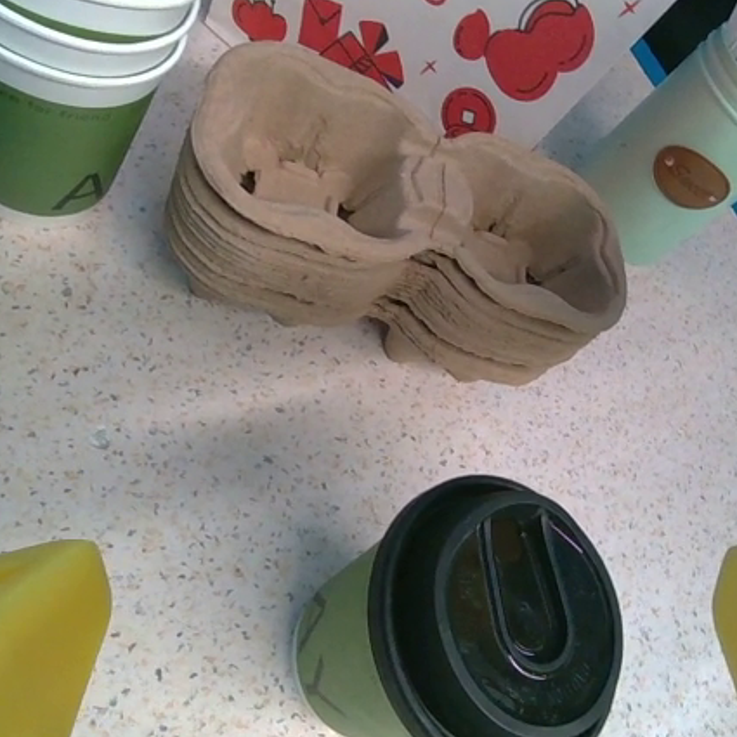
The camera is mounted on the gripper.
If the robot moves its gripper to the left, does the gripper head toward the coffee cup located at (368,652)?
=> yes
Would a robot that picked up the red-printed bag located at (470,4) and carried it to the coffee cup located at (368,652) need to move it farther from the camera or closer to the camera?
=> closer
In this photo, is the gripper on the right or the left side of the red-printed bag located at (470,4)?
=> left
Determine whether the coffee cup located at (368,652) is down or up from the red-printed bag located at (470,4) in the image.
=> down
